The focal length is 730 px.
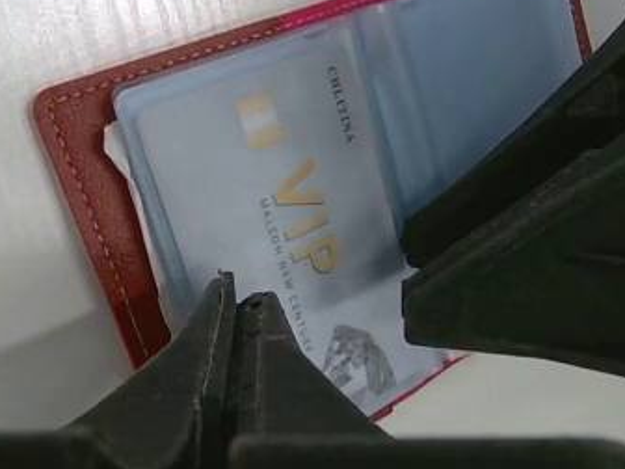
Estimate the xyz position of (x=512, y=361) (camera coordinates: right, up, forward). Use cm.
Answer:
(6.0, -3.8, 22.2)

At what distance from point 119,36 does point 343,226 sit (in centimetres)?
6.6

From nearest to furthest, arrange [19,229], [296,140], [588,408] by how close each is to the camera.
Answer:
[19,229] → [296,140] → [588,408]

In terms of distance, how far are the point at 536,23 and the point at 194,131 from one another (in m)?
0.10

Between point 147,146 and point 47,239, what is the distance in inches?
1.10

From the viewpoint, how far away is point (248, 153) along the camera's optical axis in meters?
0.16

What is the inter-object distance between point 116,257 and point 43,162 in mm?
24

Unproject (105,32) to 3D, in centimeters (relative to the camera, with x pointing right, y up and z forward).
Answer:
(-4.3, 4.2, 14.8)

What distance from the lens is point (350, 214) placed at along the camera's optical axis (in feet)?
0.57

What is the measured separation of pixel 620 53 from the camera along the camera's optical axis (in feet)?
0.51

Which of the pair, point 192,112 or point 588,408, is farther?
point 588,408

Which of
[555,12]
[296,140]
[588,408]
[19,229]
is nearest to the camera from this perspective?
[19,229]

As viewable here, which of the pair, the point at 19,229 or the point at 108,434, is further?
the point at 19,229

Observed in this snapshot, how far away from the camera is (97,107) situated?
0.15 meters

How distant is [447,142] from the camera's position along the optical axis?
0.19 metres

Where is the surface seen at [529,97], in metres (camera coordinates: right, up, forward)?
(0.059, 0.037, 0.200)

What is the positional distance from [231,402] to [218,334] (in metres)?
0.03

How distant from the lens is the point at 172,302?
0.514 feet

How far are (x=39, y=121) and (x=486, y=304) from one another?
0.10m

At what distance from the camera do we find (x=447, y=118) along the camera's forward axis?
18.7cm

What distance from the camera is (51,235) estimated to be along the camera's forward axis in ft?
0.48

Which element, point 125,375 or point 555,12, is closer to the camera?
point 125,375

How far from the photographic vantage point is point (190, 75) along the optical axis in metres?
0.16
